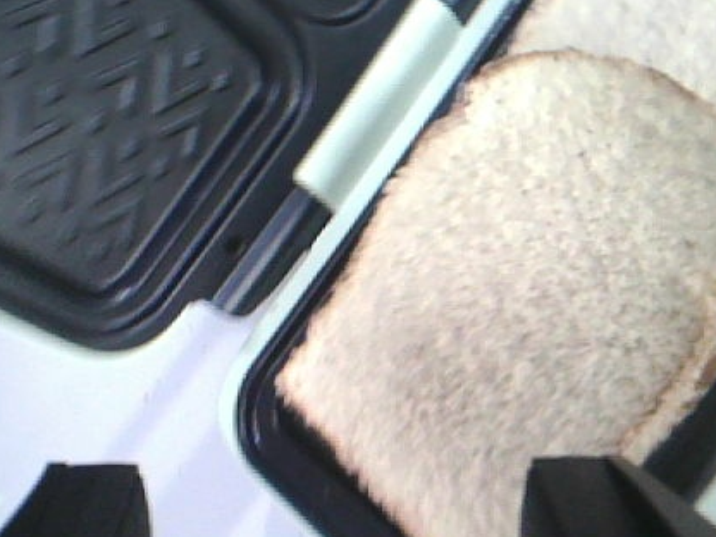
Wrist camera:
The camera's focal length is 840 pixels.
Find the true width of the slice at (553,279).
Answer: 0.136 m
